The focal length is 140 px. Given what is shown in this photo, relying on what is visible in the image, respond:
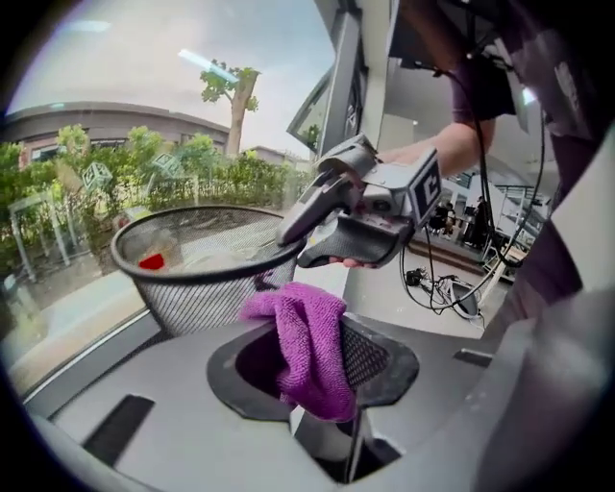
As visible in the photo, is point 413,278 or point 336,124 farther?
point 413,278

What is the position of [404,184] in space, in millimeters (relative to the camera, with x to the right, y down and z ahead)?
(74, -48, 97)

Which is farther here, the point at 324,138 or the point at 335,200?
the point at 324,138

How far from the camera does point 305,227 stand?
14.5 centimetres

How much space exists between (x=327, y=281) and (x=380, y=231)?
1.279 ft

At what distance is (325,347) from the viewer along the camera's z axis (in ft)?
0.266

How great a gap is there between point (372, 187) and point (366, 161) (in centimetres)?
3.1

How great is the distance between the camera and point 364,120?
125.7 cm

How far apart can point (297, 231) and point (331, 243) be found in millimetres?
43

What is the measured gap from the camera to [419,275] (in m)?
1.172

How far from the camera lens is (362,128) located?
1301 millimetres

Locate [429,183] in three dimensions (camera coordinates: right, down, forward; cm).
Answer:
(10.5, -5.5, 10.0)

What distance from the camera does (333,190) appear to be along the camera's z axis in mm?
139

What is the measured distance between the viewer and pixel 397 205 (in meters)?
0.113

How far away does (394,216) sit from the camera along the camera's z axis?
0.422 feet

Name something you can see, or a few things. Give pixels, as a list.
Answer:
- bin (207, 288)
- cloth (307, 346)

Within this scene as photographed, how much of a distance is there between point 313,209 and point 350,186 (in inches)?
1.81

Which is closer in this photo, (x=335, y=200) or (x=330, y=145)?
(x=335, y=200)
